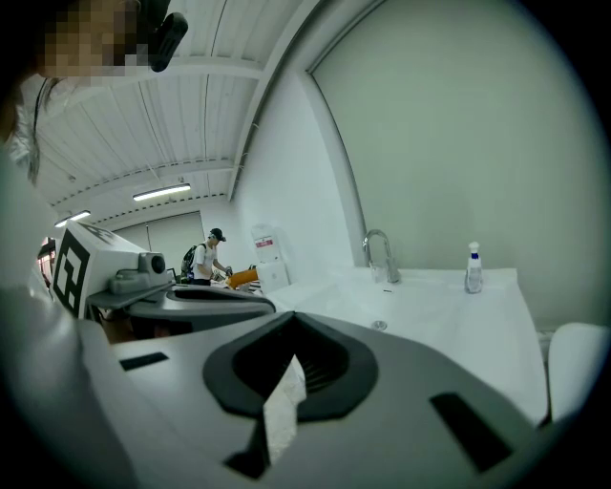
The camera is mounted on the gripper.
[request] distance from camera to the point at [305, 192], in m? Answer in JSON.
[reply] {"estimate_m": 1.053}
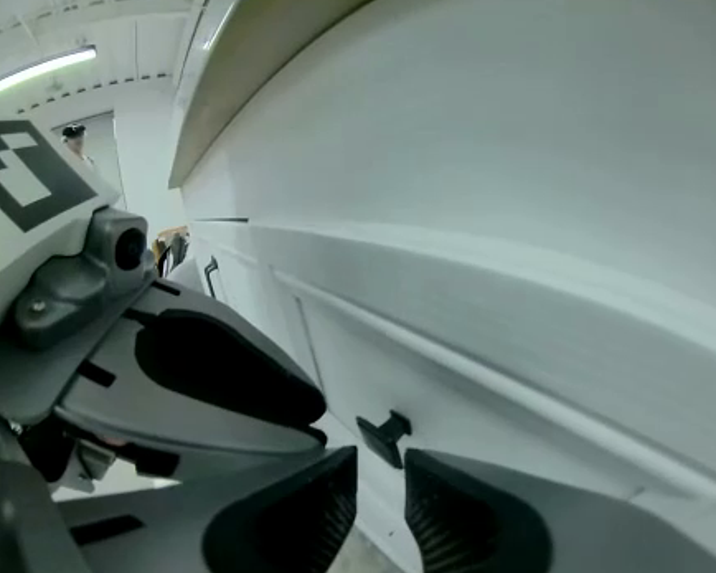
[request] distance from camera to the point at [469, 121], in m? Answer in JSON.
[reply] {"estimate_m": 0.055}
